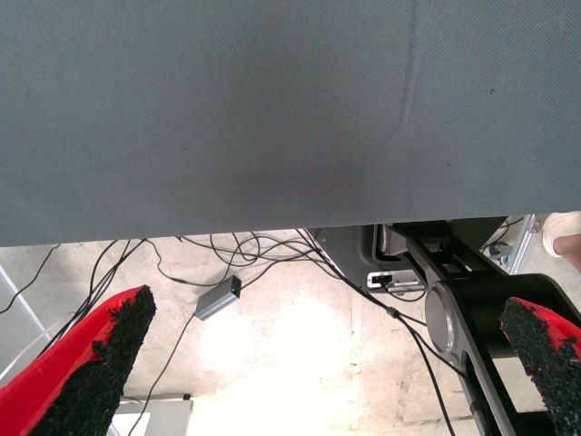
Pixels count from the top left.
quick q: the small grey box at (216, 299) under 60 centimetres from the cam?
nope
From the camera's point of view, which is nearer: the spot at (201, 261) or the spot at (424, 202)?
the spot at (424, 202)
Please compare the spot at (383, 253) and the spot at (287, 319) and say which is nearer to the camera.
the spot at (383, 253)
